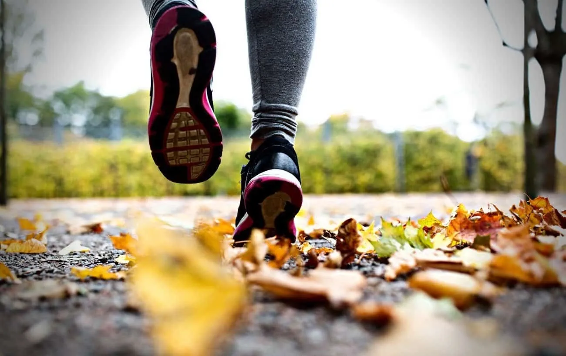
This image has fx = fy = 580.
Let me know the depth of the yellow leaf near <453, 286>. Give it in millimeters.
572 mm.
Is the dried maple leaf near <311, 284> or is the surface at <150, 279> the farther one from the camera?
The dried maple leaf near <311, 284>.
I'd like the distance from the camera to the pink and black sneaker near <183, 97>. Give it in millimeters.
826 mm.
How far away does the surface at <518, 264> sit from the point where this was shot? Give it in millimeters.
609 mm.
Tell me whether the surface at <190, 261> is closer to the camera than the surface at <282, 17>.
Yes.
